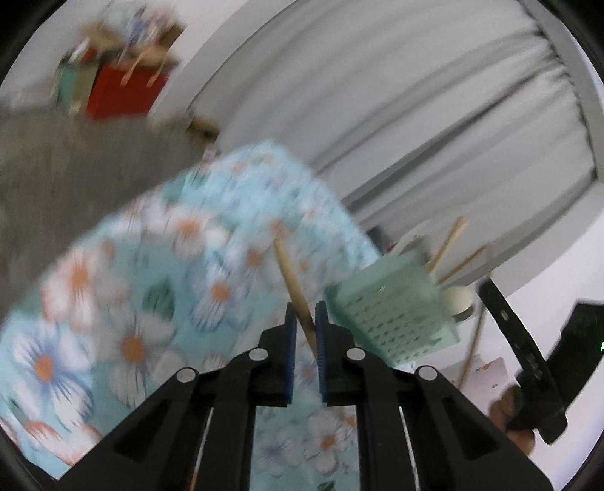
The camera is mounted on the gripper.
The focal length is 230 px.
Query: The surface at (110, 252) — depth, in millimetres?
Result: 126
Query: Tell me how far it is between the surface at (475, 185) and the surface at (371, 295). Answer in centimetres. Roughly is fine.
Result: 128
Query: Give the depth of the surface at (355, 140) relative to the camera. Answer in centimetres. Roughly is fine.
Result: 104
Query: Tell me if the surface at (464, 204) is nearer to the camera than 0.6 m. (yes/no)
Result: No
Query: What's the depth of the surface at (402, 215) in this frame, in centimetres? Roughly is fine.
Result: 128
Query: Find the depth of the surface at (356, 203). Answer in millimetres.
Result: 1203
